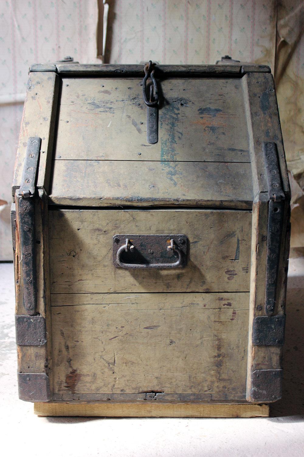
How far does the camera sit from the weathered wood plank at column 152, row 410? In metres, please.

approx. 1.13 m

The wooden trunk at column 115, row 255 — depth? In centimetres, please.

approx. 106 cm

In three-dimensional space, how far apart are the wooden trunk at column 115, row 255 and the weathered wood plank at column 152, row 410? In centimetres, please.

approx. 32 cm

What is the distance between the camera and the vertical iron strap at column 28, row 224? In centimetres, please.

approx. 103 cm

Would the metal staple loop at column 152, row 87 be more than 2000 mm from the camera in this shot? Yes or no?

no

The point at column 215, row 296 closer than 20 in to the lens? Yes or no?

no

